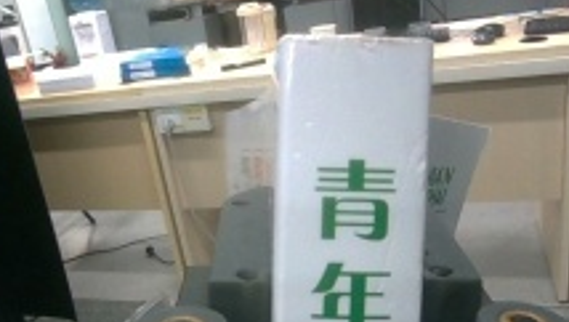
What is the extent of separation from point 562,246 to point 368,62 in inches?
68.18

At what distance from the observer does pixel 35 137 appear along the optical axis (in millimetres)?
1885

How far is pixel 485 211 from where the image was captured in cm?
221.9

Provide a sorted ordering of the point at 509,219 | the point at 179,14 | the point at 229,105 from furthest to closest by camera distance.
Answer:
the point at 179,14
the point at 509,219
the point at 229,105

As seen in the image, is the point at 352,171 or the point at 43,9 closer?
the point at 352,171

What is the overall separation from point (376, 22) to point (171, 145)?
0.775 meters

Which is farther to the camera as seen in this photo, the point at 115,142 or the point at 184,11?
the point at 184,11

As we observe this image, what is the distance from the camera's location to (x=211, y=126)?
1.696 metres

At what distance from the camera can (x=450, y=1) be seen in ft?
6.564

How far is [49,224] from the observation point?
154.2 centimetres

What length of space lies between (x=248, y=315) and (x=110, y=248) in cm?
245.6

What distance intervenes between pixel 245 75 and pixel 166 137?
0.322 m

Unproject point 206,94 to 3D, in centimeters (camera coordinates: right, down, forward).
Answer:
(-22.4, -18.8, 165.6)

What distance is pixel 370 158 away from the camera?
0.074 metres

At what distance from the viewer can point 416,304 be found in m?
0.075

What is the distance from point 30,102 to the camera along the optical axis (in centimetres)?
182.4

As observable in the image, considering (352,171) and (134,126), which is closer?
(352,171)

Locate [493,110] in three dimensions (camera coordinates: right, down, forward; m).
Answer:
(0.530, -0.127, 1.491)

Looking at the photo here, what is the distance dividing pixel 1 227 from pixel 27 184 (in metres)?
0.168

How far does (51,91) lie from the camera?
1.849 m

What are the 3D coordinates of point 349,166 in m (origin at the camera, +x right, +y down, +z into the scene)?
(0.008, 0.001, 0.074)

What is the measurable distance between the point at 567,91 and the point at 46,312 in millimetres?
1533

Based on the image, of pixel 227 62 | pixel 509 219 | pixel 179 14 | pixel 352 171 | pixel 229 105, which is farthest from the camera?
pixel 179 14
